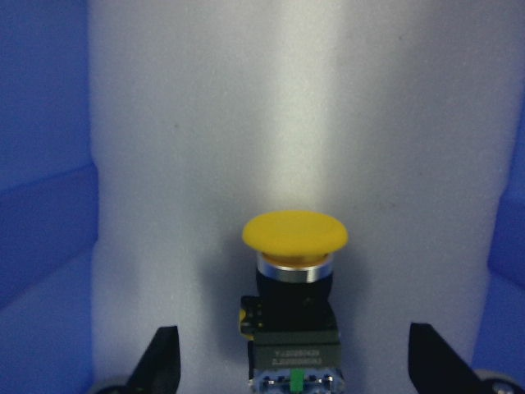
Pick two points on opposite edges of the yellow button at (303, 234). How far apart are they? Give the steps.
Physical span ≈ 4.1 cm
Opposite edges: (243, 234), (347, 234)
Apparent span = 347 − 243 = 104 px
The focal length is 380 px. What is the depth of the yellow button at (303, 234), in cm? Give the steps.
Depth = focal length × physical span ÷ apparent span = 380 × 4.1 ÷ 104 = 15.0 cm
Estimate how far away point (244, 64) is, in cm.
15.3
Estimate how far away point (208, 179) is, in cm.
16.1
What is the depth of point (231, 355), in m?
0.178
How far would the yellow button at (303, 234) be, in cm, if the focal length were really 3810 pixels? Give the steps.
Depth = focal length × physical span ÷ apparent span = 3810 × 4.1 ÷ 104 = 150.2 cm
